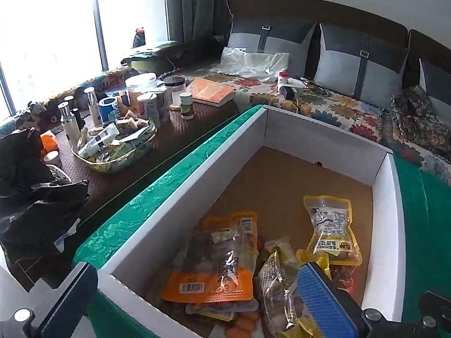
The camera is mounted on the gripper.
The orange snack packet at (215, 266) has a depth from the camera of 11.3 in.
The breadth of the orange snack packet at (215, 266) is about 4.3 in.
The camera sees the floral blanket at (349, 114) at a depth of 34.2 in.
